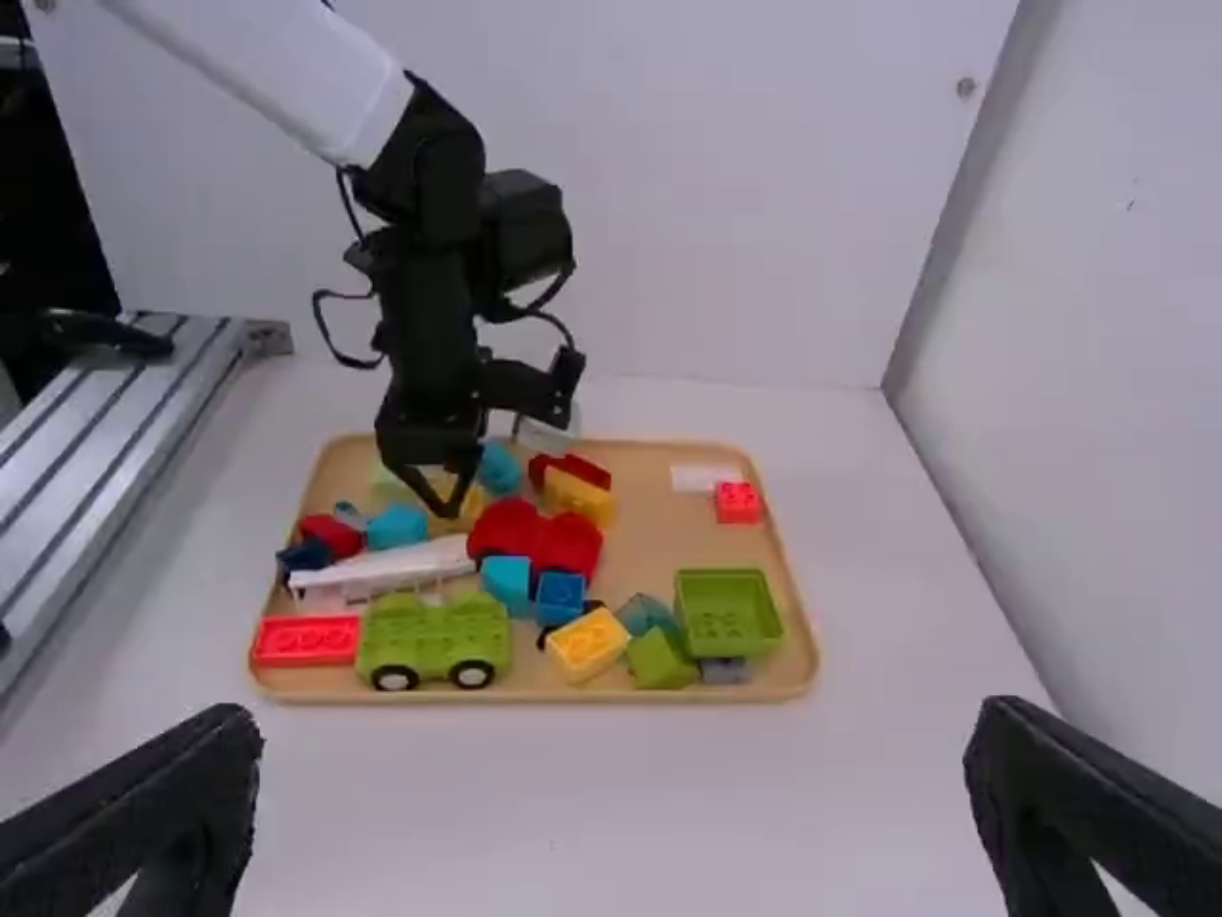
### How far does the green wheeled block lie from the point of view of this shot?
48.4 cm

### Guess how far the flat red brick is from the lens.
48.9 cm

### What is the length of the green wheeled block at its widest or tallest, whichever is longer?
9.6 cm

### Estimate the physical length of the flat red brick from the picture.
6.6 cm

